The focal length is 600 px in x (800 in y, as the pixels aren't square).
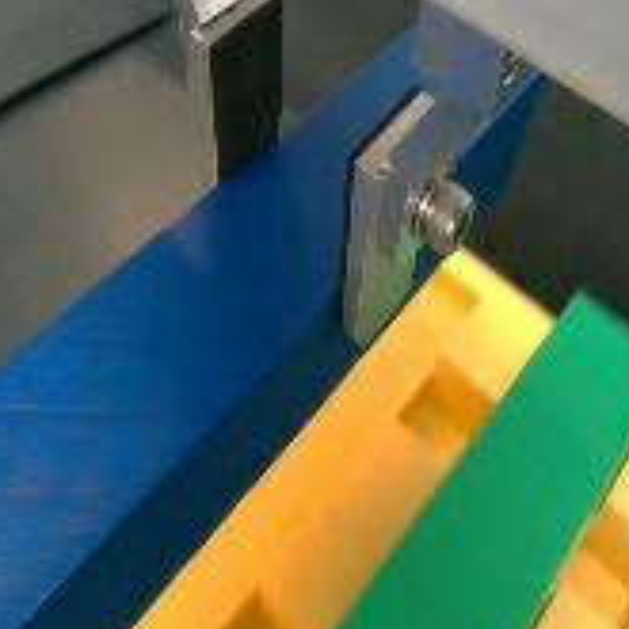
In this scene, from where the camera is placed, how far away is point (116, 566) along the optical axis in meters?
0.11

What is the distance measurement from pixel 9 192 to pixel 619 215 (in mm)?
343

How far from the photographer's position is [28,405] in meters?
0.12

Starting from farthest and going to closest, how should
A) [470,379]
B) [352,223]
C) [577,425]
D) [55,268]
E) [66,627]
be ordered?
[55,268] → [470,379] → [577,425] → [352,223] → [66,627]

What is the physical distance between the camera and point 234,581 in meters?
0.19

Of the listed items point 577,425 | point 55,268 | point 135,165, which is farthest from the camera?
point 135,165

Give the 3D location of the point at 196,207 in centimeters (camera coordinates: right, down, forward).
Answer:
(-3.0, -2.0, 15.1)

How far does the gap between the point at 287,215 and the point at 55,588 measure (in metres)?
0.09

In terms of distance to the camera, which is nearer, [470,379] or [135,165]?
[470,379]

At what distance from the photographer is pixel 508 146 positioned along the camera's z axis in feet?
0.68

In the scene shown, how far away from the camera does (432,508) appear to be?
0.18 m

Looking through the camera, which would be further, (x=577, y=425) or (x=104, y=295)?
(x=577, y=425)

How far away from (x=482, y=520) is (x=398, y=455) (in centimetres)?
4.8

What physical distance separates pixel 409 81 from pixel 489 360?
0.328 feet

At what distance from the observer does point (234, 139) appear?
157mm

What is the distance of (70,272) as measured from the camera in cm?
32.8

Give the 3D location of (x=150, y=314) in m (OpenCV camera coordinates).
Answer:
(-0.037, 0.000, 0.133)

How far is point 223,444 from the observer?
0.13 m

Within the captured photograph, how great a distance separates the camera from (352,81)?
0.612 feet

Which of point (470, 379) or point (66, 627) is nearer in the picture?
point (66, 627)

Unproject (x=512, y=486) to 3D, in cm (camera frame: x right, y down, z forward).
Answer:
(6.0, 3.9, 18.4)

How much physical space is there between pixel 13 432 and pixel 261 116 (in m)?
0.09

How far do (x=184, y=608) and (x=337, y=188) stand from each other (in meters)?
0.11
